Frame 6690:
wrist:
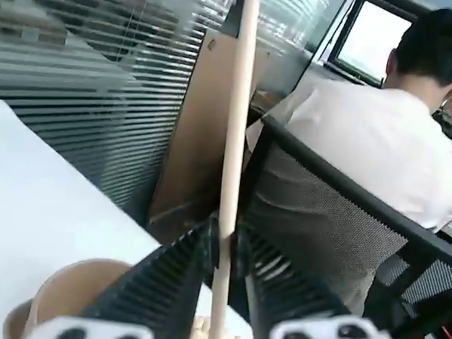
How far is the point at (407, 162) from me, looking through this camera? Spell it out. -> Seventy centimetres
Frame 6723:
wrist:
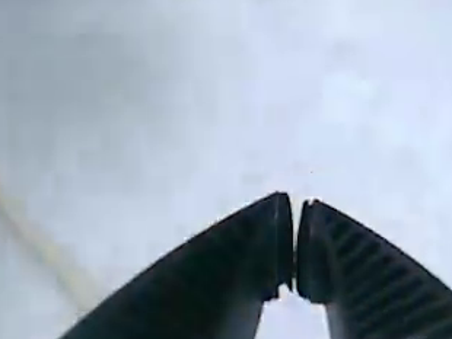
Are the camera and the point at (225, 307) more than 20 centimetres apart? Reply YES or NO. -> NO
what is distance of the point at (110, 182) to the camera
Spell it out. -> Twenty-two centimetres
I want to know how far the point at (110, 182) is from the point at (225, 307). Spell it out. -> Twelve centimetres
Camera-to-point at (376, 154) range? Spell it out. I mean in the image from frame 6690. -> Seventy-one centimetres
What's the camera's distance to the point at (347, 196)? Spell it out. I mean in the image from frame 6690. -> Sixty-five centimetres
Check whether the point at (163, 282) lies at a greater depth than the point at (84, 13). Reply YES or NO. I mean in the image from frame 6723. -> NO
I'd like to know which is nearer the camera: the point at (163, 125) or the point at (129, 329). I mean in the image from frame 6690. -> The point at (129, 329)
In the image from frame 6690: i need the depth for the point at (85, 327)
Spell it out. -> Eight centimetres
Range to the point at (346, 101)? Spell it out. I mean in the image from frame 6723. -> Twenty-three centimetres
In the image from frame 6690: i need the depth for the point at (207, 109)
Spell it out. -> One hundred eighteen centimetres
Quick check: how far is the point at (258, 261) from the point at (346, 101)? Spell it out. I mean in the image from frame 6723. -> Thirteen centimetres
